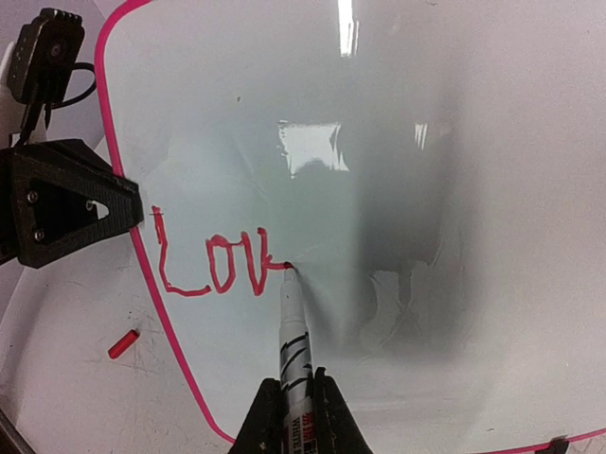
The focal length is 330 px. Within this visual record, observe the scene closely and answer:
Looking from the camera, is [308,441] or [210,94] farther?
[210,94]

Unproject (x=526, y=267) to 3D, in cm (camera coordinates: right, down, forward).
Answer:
(9.5, 1.6, 11.1)

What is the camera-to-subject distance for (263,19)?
0.102 metres

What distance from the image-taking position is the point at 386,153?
111 millimetres

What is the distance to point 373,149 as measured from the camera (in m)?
0.112

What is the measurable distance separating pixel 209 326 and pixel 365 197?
106 mm

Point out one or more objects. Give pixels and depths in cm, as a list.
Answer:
- white marker [294, 341]: 10.0 cm

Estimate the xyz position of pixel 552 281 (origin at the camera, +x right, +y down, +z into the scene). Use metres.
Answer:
(0.111, 0.023, 0.110)

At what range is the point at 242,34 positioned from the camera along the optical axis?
10.6 cm

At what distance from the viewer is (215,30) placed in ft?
0.353

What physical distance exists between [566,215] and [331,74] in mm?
107

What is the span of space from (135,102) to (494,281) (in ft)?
0.568

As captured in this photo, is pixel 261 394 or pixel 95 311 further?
pixel 95 311

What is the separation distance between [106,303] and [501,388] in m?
0.408

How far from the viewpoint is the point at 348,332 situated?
14.3cm

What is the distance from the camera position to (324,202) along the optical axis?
4.87 inches

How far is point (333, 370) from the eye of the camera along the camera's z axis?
0.154 m
